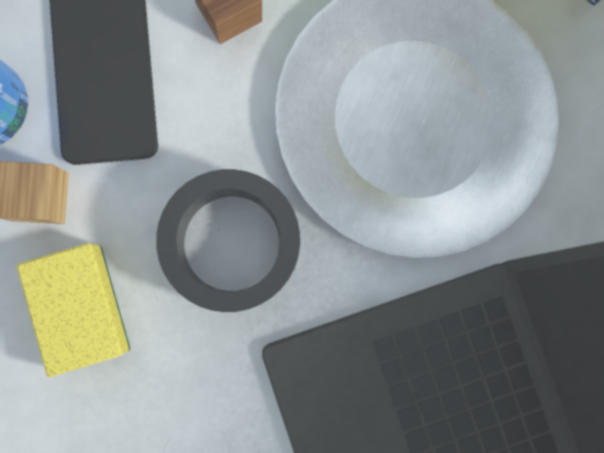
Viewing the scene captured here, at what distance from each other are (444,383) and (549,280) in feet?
0.374

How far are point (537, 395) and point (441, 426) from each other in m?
0.081

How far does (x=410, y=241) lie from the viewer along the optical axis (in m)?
0.503

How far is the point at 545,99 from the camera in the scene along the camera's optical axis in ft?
1.699

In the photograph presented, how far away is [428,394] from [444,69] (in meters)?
0.265

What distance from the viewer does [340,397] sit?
494 mm

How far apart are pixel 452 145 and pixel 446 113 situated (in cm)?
2.7

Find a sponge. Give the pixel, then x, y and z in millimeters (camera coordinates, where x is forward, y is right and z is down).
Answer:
(73, 309), at (467, -169, 61)

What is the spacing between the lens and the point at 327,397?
0.494 metres

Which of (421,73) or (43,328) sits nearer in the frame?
(43,328)

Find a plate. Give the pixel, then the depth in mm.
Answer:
[417,122], 524 mm

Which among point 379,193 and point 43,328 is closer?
point 43,328

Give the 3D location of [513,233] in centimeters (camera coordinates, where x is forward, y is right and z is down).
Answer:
(52.5, 17.6, 0.6)

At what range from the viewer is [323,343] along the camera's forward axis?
497mm

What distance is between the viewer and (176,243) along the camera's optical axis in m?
0.463

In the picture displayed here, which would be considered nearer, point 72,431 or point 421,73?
point 72,431

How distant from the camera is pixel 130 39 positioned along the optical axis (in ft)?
1.675

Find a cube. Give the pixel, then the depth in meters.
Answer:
(33,192), 0.464 meters

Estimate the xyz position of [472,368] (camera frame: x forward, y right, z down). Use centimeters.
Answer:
(50.1, 13.5, 11.2)

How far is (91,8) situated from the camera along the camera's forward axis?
20.10 inches
